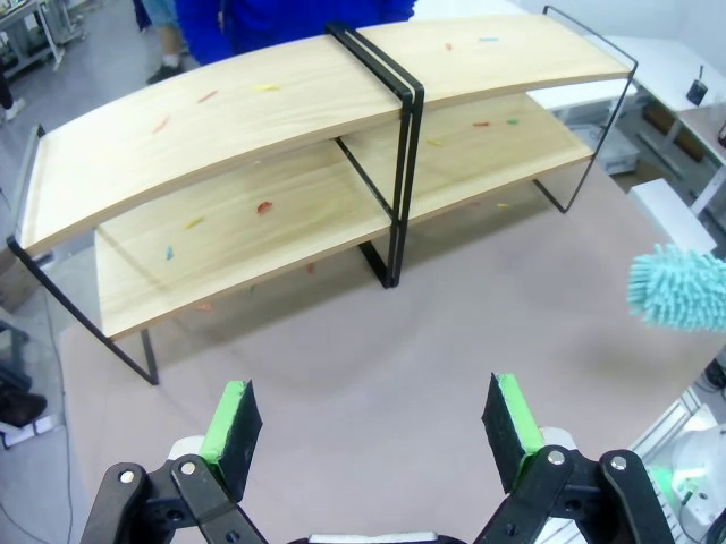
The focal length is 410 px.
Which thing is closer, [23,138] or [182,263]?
[182,263]

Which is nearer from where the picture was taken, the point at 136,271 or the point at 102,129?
the point at 102,129

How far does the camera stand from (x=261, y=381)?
0.583m

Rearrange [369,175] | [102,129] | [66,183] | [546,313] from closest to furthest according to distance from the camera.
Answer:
[66,183]
[102,129]
[369,175]
[546,313]

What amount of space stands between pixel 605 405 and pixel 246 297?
611mm

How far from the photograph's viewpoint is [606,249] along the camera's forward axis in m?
0.719

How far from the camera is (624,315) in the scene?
0.644 meters

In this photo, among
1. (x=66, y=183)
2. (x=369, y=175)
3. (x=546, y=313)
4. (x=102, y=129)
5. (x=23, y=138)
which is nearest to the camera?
(x=66, y=183)

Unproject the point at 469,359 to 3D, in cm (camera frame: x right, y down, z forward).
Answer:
(16.2, 12.4, 60.5)

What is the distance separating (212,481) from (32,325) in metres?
1.868

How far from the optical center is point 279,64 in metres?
0.428

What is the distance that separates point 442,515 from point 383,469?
4.11 inches

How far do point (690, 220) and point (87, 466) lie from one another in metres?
1.603

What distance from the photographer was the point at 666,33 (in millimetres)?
1501

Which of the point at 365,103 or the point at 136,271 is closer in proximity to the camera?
the point at 365,103

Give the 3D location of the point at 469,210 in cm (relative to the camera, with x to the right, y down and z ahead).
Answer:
(20.2, -12.9, 75.9)

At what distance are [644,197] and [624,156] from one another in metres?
0.817

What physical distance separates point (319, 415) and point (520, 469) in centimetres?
49.6

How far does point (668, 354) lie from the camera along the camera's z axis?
1.973 feet

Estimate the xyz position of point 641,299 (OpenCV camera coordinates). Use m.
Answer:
(0.347, 0.027, 0.431)

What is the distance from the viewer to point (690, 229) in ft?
3.167

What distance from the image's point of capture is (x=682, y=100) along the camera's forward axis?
110.9cm

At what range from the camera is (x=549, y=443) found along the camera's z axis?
9.9cm
